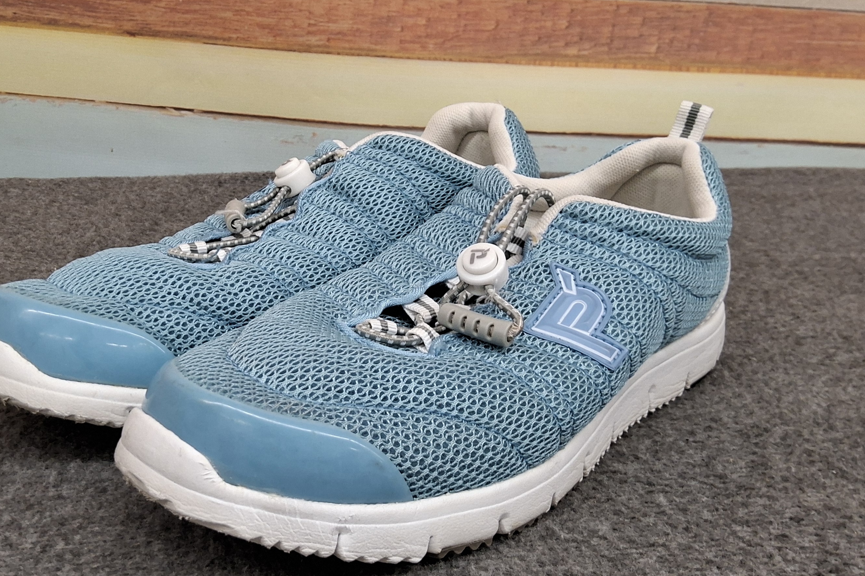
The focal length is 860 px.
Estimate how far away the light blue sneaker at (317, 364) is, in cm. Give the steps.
Opposite edges: (115, 465), (708, 113)
True size parallel to the image plane ≈ 23.7 cm
Size in pixels = √((708 - 115)² + (465 - 113)²) = 690 px
Depth = focal length × true size / size in pixels = 860 × 23.7 / 690 = 29.5 cm
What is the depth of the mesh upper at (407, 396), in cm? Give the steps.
Opposite edges: (227, 481), (727, 196)
True size parallel to the image plane ≈ 20.2 cm
Size in pixels = √((727 - 227)² + (481 - 196)²) = 576 px
Depth = focal length × true size / size in pixels = 860 × 20.2 / 576 = 30.2 cm
